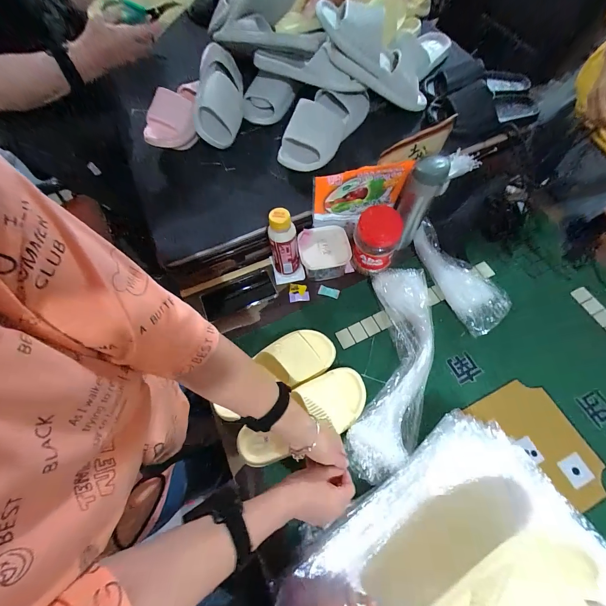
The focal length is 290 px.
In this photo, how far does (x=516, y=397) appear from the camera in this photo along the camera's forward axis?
1.806ft

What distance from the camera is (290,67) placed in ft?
2.13

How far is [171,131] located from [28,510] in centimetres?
71.0

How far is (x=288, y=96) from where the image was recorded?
28.69 inches

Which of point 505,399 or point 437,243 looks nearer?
point 505,399

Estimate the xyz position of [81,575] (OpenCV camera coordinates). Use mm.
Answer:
(-180, 222, 235)

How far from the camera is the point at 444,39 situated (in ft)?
2.63

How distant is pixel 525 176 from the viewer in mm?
763

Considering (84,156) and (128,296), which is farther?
(84,156)

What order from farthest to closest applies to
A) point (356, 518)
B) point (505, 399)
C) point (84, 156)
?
point (84, 156) → point (505, 399) → point (356, 518)

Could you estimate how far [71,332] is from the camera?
208mm

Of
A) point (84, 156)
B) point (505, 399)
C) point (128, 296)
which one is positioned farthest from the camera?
point (84, 156)

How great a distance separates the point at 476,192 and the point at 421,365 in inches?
17.00

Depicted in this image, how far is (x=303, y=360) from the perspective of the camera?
1.834 ft

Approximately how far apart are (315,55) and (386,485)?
0.86 m

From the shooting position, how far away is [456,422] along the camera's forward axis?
47.9cm

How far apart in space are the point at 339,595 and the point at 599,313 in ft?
2.41

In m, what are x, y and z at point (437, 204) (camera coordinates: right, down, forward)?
(0.323, -0.236, 0.694)

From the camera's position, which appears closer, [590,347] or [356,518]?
[356,518]

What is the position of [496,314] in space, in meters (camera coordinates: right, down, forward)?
(0.406, 0.025, 0.607)

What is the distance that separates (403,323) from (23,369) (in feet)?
1.84

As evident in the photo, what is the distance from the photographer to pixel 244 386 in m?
0.32

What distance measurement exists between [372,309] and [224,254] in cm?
34.2
